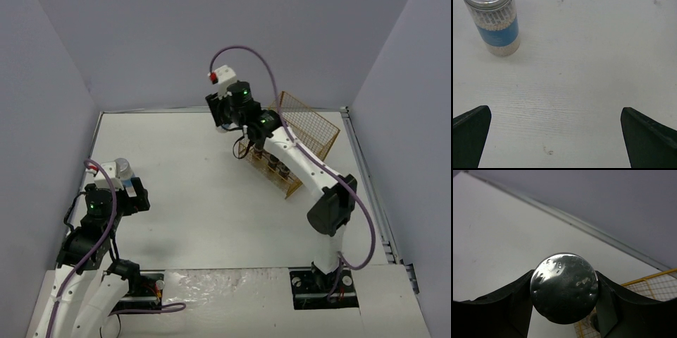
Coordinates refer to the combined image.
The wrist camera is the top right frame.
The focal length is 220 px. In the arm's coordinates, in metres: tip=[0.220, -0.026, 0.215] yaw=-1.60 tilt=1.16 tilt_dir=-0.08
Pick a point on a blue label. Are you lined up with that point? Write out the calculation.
Blue label: pixel (500, 35)
Where the gripper would land, going straight down: (543, 131)
Error right in the image ≈ -0.066 m
Error up in the image ≈ 0.122 m
Image right, in the arm's axes = (cos(yaw), sin(yaw)) = (cos(-1.60), sin(-1.60)) = (-0.029, -1.000)
Image up, in the arm's axes = (-sin(yaw), cos(yaw)) = (1.000, -0.029)
Move = error right × image right + error up × image up = -0.066 × (-0.029, -1.000) + 0.122 × (1.000, -0.029) = (0.124, 0.062) m
Goal = tip + move = (0.220, -0.026) + (0.124, 0.062) = (0.344, 0.036) m
Distance to move = √(0.124² + 0.062²) = 0.139 m
Lined up (within 0.02 m)? 0.139 ≥ 0.02, so no
